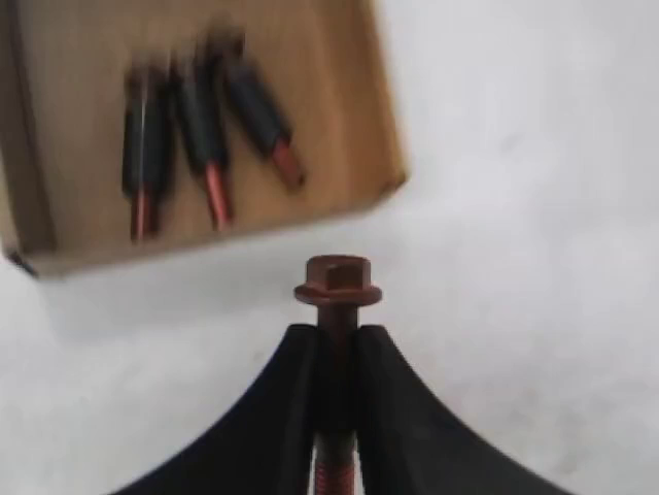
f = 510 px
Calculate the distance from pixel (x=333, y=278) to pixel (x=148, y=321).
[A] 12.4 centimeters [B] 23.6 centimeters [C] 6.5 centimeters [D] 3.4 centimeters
[A]
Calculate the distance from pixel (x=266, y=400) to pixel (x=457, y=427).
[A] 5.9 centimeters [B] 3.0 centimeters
[B]
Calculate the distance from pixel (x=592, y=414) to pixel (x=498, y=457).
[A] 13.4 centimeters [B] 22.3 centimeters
[B]
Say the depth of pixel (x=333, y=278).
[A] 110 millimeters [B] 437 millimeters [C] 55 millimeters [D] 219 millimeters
[A]
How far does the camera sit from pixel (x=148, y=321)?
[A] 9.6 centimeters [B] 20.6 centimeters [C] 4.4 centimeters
[B]
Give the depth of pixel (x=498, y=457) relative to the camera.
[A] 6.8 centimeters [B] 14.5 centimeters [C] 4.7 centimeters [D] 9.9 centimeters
[A]
